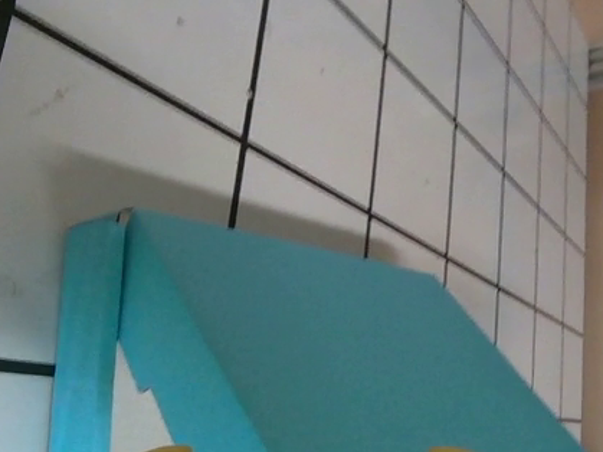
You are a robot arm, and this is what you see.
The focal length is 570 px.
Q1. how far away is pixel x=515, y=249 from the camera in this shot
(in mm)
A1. 501 mm.

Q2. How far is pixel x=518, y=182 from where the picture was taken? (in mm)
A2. 518 mm.

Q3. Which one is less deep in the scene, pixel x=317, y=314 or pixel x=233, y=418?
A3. Pixel x=233, y=418.

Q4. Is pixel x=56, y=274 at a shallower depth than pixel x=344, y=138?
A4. Yes.

